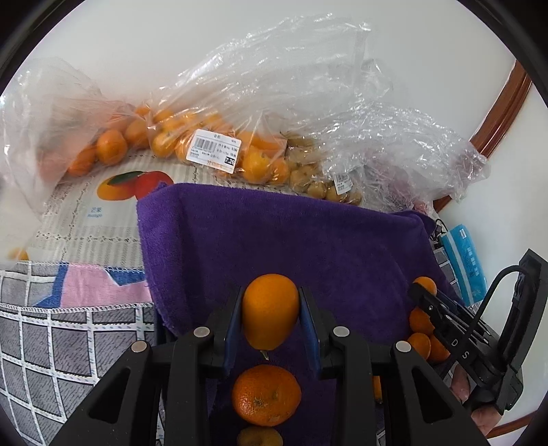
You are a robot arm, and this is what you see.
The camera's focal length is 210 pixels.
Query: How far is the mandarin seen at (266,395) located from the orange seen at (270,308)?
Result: Just about 2.0 inches.
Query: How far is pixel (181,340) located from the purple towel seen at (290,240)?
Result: Just about 5.4 inches.
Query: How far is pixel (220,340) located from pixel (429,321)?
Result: Just about 8.6 inches.
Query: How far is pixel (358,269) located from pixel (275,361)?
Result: Just about 5.0 inches.
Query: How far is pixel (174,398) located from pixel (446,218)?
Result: Just about 28.9 inches.
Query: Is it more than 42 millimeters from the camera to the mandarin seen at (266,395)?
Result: Yes.
